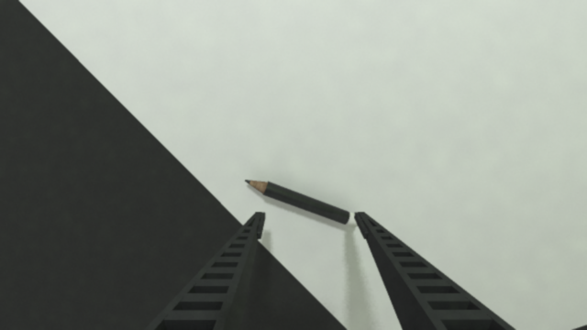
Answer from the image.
**What is the projected distance from the fingertips to the pen at (x=304, y=202) along the approach direction in mm? Number only.**
16

**sideways offset the pen at (x=304, y=202) vs gripper
(Unit: mm) Number only. Use signs: + is left.**
+3

**How far is the fingertip position from the point at (x=12, y=202) in mm? Number only.**
220

**How far does the point at (x=457, y=55) sit from the gripper fingertips in mm? Number only.**
125

**How far is the fingertip position from the point at (x=516, y=71) in mm? Number only.**
148

